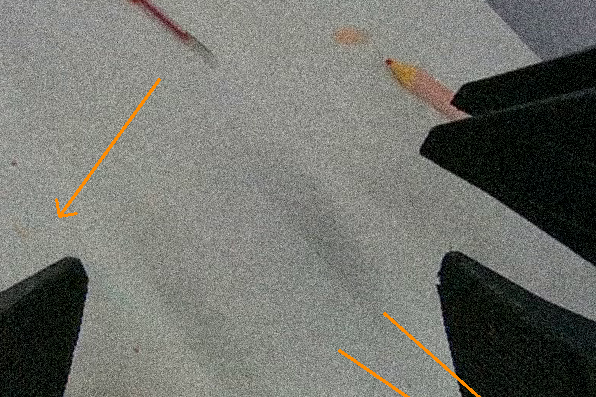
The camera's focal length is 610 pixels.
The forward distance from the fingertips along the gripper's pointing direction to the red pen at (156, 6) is 34 centimetres.
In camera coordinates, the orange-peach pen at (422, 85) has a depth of 55 centimetres.
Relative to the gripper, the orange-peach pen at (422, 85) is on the right.
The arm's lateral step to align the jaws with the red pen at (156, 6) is 8 centimetres left.
